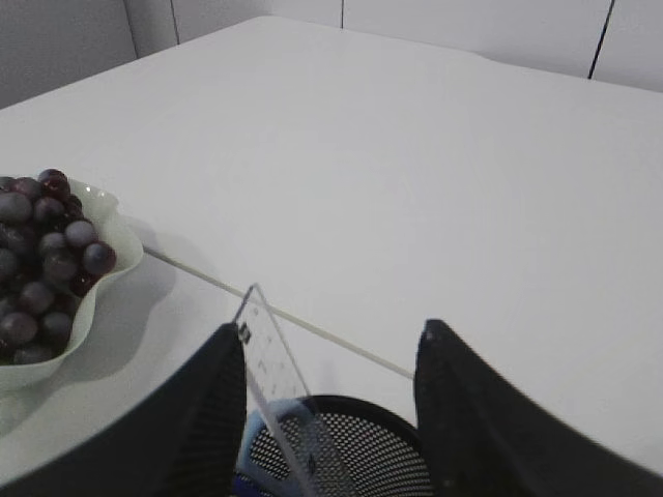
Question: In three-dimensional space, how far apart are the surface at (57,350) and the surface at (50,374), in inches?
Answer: Approximately 0.7 in.

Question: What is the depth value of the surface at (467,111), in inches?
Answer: Approximately 24.2 in.

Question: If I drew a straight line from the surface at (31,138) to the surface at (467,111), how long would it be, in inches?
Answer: Approximately 19.5 in.

